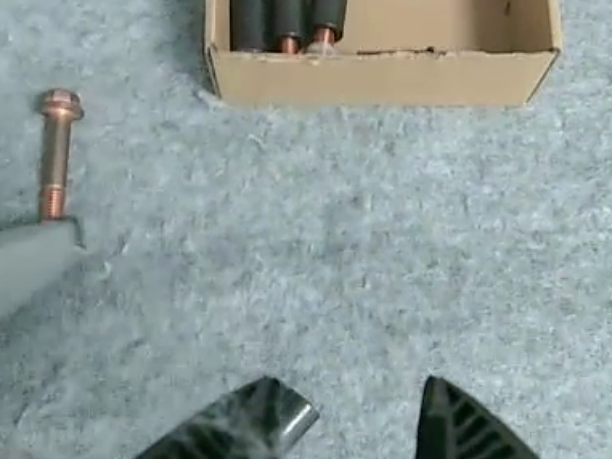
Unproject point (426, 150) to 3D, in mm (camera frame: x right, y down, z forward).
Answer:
(60, -39, 359)

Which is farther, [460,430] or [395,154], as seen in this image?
[395,154]

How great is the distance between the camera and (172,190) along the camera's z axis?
1.131ft

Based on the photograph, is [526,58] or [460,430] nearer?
[460,430]

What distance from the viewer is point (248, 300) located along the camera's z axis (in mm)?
327

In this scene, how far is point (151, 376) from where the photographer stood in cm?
31.3

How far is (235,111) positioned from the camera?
1.187 feet

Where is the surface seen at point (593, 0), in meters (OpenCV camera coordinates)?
(0.156, -0.124, 0.395)

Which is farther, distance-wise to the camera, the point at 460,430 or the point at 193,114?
the point at 193,114

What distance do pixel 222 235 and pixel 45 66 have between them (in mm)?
125

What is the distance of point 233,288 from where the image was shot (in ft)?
1.08

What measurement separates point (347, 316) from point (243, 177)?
0.276 feet

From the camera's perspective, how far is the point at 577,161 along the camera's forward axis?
35.9cm

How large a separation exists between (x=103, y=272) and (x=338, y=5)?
174mm

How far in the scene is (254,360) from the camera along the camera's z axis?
1.042 ft

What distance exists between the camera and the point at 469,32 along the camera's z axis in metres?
0.38

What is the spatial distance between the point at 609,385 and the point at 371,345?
0.355ft

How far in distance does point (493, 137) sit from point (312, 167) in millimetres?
93

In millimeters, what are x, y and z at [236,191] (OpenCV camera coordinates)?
(-33, -18, 346)

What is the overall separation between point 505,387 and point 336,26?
0.19m

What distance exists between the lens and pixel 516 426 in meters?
0.31
